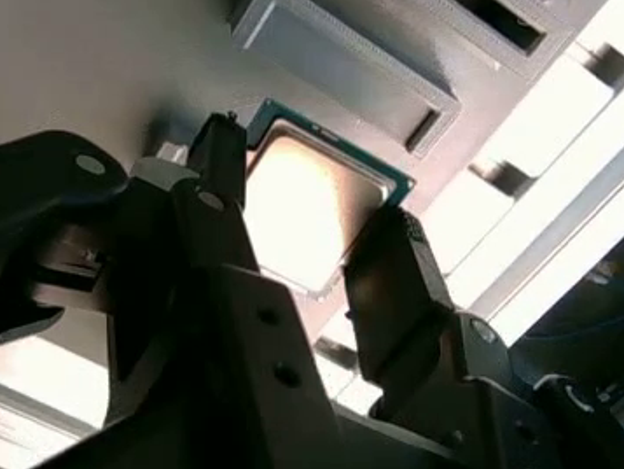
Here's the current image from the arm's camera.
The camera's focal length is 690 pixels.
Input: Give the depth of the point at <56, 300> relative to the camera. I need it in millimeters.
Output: 103 millimeters
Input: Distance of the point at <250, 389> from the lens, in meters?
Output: 0.074 meters
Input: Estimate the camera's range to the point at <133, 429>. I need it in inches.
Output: 2.8 inches
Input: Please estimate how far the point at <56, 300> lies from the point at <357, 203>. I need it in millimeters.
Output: 71 millimeters
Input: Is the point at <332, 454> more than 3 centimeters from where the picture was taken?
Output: yes
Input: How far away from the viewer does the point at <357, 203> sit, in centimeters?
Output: 15.2 centimeters
